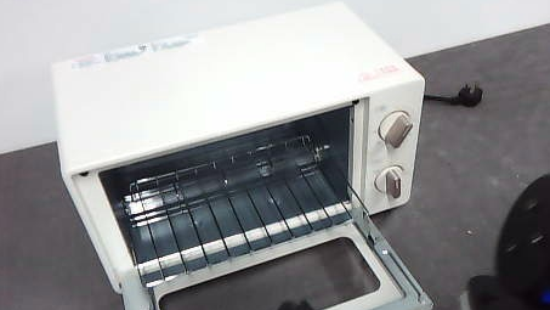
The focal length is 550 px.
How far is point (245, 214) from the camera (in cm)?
66.8
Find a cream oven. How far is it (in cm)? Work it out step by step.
Pixel: (226, 75)
Opposite edges: (92, 243), (418, 131)
Apparent size = sqrt((418 - 92)**2 + (243 - 131)**2) = 345 px
True size ~ 35.6 cm
Depth = focal length * true size / apparent size = 550 * 35.6 / 345 = 56.8 cm
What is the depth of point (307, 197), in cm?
68.2
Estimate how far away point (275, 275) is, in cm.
64.4
